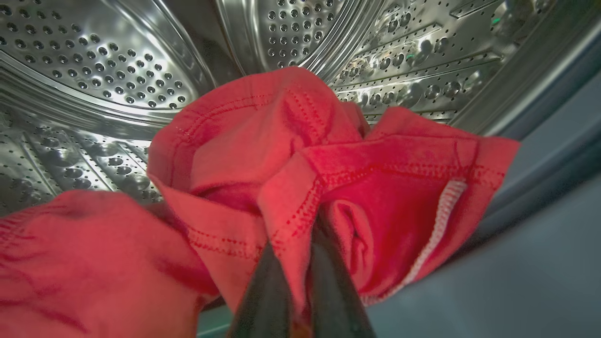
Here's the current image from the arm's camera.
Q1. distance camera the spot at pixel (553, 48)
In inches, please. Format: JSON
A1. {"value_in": 6}

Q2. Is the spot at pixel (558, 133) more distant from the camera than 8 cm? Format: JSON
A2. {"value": true}

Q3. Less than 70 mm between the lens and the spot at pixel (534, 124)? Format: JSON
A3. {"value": false}

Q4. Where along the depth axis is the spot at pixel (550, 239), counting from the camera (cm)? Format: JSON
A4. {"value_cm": 18}

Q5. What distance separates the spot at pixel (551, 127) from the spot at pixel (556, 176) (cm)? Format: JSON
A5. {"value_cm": 4}

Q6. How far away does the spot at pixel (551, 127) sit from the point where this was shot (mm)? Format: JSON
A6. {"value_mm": 171}

